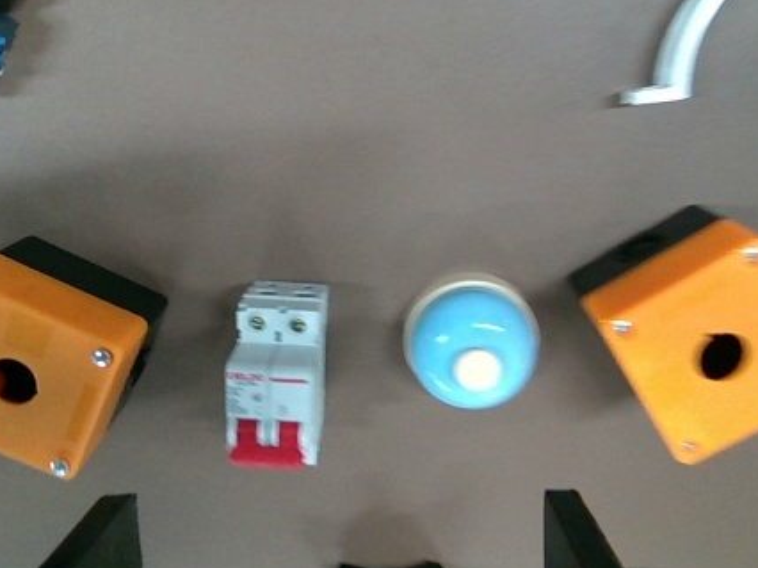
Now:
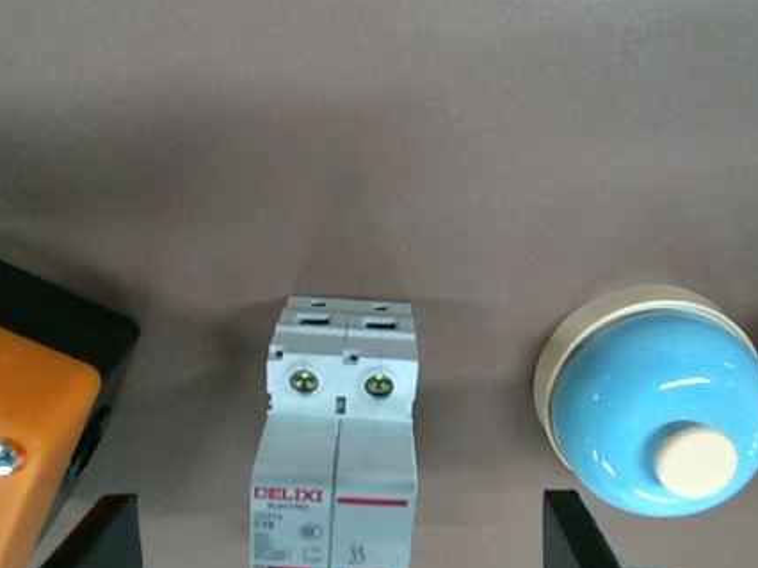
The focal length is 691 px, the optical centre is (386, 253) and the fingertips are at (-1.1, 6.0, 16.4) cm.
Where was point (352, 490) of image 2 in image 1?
[278, 374]
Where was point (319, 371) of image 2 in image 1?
[265, 317]
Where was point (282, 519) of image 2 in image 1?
[243, 390]
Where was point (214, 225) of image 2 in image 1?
[210, 238]
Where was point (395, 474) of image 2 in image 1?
[301, 367]
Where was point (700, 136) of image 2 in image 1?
[495, 182]
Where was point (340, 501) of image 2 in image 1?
[272, 380]
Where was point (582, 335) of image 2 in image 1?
[427, 302]
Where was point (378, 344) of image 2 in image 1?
[298, 303]
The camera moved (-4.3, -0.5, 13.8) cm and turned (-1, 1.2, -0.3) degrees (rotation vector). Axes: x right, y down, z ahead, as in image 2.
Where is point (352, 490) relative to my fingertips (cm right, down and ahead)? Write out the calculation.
In image 1: (278, 374)
Lens distortion: small
Corrected for the turn = (278, 374) rotated by (1, -1.2, 0.3) degrees = (263, 361)
Disparity in y = 361 - 490 = -129 px
Pixels from centre = 361 - 253 = 108 px
Depth = (focal length * move down - pixels from centre * move ahead) / disparity = (691 * (-0.5) - 108 * 13.8) / (-129) = (-345.5 - 1490.4) / (-129) = -1835.9 / (-129) = 14.2 cm
Right of the camera = (x - centre x) * depth / focal length = (352 - 386) * 14.2 / 691 = -0.7 cm
Down from the camera = (y - centre y) * depth / focal length = (490 - 253) * 14.2 / 691 = 4.9 cm
Offset = (right, down, depth) - fingertips = (-0.7, 4.9, 14.2) - (-1.1, 6.0, 16.4) = (0.4, -1.1, -2.2) cm
Would the fingertips close on that exact spot? maybe
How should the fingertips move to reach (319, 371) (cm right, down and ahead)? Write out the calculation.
In image 1: (265, 317)
Lens distortion: small
Corrected for the turn = (265, 317) rotated by (1, -1.2, 0.3) degrees = (250, 304)
Disparity in x = 250 - 319 = -69 px
Pixels from centre = 250 - 386 = -136 px
Depth = (focal length * move right - pixels from centre * move ahead) / disparity = (691 * (-4.3) - (-136) * 13.8) / (-69) = (-2971.3 - (-1876.8)) / (-69) = -1094.5 / (-69) = 15.9 cm
Right of the camera = (x - centre x) * depth / focal length = (319 - 386) * 15.9 / 691 = -1.5 cm
Down from the camera = (y - centre y) * depth / focal length = (371 - 253) * 15.9 / 691 = 2.7 cm
Offset = (right, down, depth) - fingertips = (-1.5, 2.7, 15.9) - (-1.1, 6.0, 16.4) = (-0.4, -3.3, -0.5) cm
Would the fingertips close on that exact spot? no
